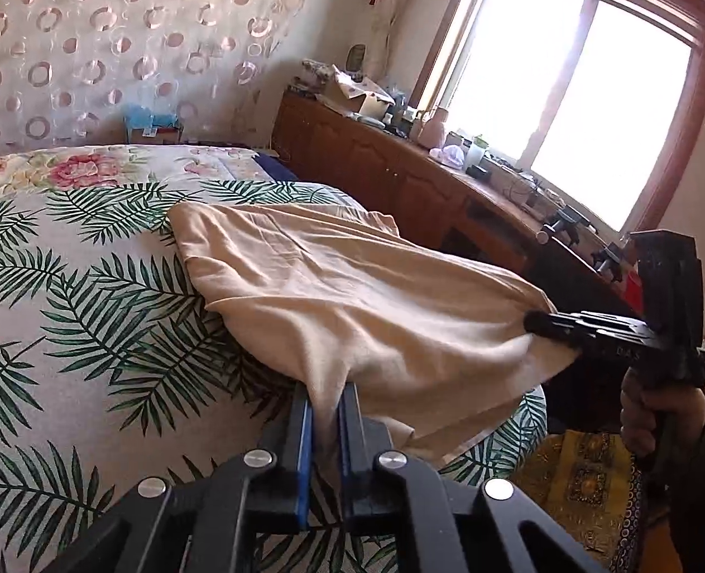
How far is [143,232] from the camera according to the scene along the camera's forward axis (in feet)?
0.95

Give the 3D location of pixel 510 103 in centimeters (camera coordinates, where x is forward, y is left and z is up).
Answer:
(151.6, -85.6, 98.2)

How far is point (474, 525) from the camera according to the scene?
0.201 feet

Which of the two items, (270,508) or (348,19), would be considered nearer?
(270,508)

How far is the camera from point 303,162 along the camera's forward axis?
198.3 cm

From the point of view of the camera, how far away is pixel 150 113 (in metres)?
1.49

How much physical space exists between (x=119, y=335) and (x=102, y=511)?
0.12m

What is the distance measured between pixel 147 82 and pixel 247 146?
0.81 meters

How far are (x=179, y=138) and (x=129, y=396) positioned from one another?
1.85 metres

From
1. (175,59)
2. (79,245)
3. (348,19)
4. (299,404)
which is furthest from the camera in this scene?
(348,19)

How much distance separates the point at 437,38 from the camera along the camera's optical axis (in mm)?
1589

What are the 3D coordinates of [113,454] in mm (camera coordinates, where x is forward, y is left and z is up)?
(136, 128, -89)

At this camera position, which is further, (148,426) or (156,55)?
(156,55)

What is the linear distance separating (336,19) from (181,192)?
2238 mm

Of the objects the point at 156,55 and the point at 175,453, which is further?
the point at 156,55

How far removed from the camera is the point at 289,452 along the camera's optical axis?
8.0cm

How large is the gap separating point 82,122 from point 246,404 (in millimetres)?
2029

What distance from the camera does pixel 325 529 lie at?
0.519 feet

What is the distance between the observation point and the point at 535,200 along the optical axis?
138.7cm

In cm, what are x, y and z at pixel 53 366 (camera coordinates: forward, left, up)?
(15.3, 18.9, -4.8)

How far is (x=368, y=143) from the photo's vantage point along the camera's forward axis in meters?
1.62

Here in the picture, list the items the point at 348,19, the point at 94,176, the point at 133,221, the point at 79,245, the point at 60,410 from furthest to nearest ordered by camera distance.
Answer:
1. the point at 348,19
2. the point at 94,176
3. the point at 133,221
4. the point at 79,245
5. the point at 60,410

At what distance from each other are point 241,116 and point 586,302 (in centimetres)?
207.4
